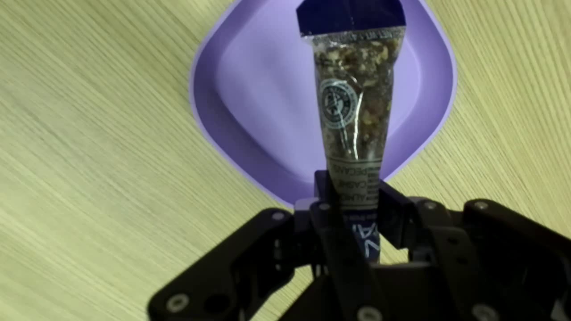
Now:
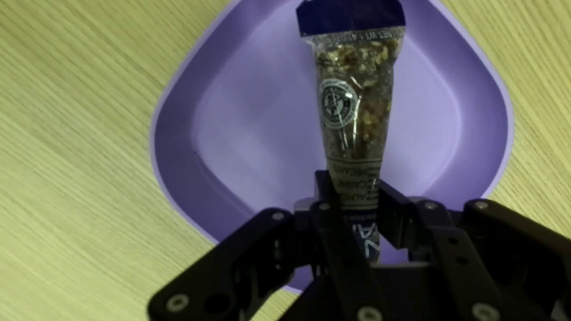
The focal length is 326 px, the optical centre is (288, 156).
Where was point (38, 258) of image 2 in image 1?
[68, 185]
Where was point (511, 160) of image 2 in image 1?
[454, 111]
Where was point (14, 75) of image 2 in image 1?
[65, 17]
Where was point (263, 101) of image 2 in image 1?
[275, 55]
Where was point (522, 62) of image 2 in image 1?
[464, 37]
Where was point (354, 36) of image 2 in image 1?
moved
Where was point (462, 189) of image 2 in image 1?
[420, 130]
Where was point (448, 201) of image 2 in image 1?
[409, 140]
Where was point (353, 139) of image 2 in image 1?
moved
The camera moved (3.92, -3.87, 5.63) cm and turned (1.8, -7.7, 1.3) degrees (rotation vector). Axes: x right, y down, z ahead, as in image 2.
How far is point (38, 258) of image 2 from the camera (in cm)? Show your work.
Match in image 1: (68, 185)
Lens distortion: small
Corrected for the turn = (68, 185) rotated by (-1.8, 7.7, -1.3) degrees = (127, 197)
Disparity in x = 127 − 38 = 89 px
Pixels from centre = 127 − 288 = -161 px
Depth = (focal length × move right − pixels from centre × move ahead) ÷ disparity = (326 × 3.92 − (-161) × 5.63) ÷ 89 = (1277.92 − (-906.43)) ÷ 89 = 2184.35 ÷ 89 = 24.5 cm
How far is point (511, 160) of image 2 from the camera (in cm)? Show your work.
Match in image 1: (454, 111)
Lens distortion: small
Corrected for the turn = (454, 111) rotated by (-1.8, 7.7, -1.3) degrees = (512, 114)
Disparity in y = 114 − 160 = -46 px
Pixels from centre = 114 − 156 = -42 px
Depth = (focal length × move down − pixels from centre × move ahead) ÷ disparity = (326 × (-3.87) − (-42) × 5.63) ÷ (-46) = (-1261.62 − (-236.46)) ÷ (-46) = -1025.16 ÷ (-46) = 22.3 cm
